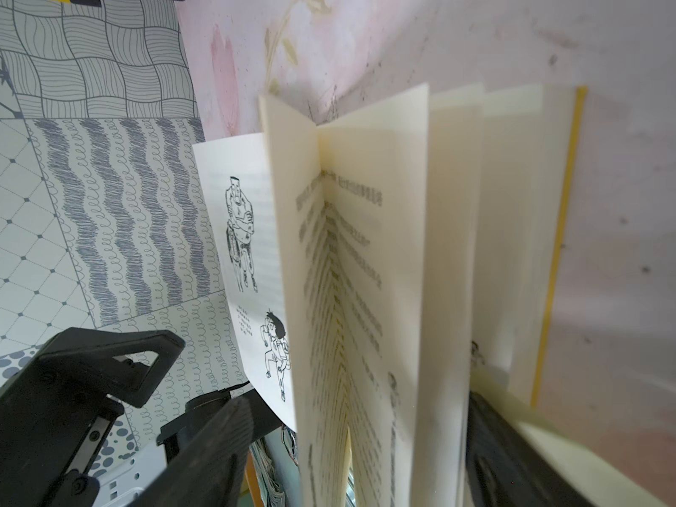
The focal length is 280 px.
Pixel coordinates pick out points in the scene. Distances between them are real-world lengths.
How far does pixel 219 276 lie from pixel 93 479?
1.737 ft

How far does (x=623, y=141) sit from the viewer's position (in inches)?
2.46

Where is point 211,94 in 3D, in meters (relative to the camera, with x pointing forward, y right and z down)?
(0.428, -0.188, -0.221)

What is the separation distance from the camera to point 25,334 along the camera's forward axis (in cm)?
53.2

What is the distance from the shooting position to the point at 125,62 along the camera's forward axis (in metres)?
0.535

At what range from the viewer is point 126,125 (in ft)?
1.804

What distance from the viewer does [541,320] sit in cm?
8.8

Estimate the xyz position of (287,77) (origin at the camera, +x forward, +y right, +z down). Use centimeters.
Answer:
(20.4, -3.6, -11.8)

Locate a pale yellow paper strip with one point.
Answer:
(565, 443)

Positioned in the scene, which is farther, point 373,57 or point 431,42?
point 373,57

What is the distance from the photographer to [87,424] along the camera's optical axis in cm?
18.8

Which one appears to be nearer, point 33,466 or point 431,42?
point 431,42

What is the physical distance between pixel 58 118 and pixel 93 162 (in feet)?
0.249

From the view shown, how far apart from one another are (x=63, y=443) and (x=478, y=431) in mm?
225

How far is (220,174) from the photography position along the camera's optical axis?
0.635 ft

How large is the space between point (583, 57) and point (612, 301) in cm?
5.8

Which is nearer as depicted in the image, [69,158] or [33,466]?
[33,466]

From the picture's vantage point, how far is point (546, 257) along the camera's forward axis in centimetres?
8.0
